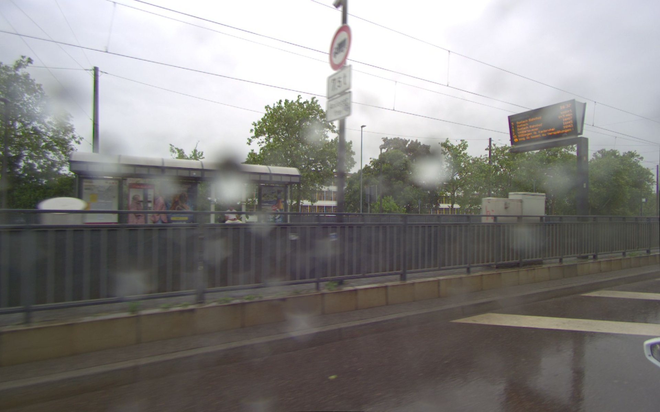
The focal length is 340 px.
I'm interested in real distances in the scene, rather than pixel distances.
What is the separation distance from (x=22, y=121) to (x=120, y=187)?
796 inches

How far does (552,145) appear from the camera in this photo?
8419mm

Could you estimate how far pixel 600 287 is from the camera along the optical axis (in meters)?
6.56

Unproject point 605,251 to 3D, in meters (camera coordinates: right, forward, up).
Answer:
(6.70, 8.30, -1.01)

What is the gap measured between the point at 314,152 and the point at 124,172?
17.7 meters

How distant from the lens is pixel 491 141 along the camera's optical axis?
5223 cm

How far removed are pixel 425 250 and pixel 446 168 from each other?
4382cm

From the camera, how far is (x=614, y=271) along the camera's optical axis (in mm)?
7561

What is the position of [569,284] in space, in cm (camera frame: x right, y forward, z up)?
(440, 628, -136)

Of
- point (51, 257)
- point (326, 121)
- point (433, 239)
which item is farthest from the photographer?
point (433, 239)

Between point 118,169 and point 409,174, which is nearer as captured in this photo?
point 118,169

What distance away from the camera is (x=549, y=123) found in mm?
8300

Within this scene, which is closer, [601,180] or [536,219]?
[536,219]

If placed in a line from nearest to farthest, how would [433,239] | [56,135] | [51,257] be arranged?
1. [51,257]
2. [433,239]
3. [56,135]

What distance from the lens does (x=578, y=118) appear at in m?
8.03

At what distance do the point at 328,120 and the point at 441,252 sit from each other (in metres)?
2.69

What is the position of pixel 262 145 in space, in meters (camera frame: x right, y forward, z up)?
(-5.78, 27.87, 5.03)

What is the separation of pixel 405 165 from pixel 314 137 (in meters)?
22.7

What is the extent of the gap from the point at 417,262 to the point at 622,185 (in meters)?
70.4

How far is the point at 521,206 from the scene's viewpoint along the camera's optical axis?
665 cm

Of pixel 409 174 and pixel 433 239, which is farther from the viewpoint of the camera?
pixel 409 174

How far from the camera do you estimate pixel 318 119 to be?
472 cm

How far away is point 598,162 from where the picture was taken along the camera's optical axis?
199 feet
